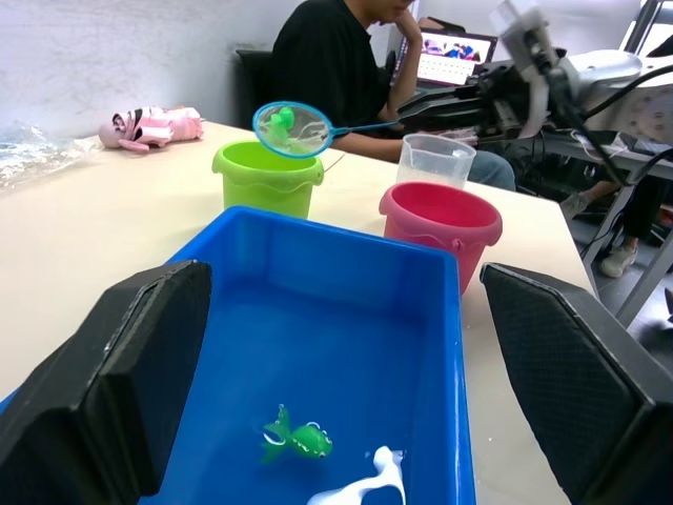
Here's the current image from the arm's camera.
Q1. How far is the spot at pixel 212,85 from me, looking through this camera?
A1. About 95.5 cm

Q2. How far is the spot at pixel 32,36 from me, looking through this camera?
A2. About 59.3 cm

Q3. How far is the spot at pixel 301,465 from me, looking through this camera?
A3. About 21.7 cm

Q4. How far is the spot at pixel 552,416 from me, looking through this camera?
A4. About 7.2 cm

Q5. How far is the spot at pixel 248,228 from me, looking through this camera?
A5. About 33.6 cm

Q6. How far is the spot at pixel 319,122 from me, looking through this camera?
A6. About 43.5 cm

